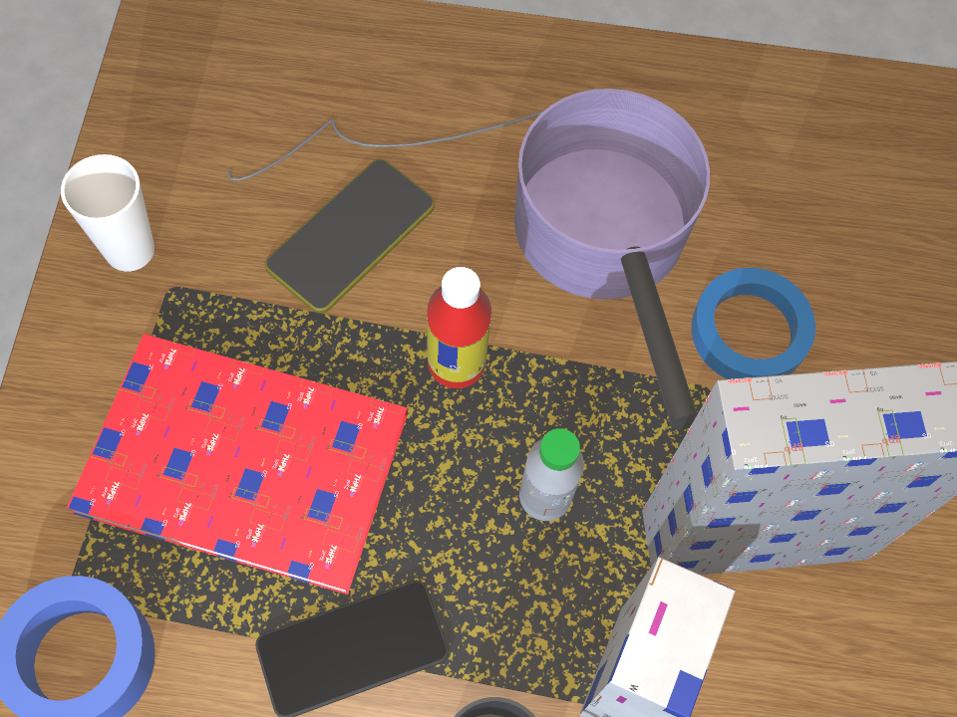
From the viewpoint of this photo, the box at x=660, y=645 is 807 mm away.
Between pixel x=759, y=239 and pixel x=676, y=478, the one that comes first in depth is pixel x=676, y=478.
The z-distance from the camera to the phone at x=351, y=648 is 966 mm.
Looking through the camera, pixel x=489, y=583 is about 1000 mm away.
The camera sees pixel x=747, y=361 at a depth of 1066 mm.
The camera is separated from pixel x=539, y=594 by 998 mm.
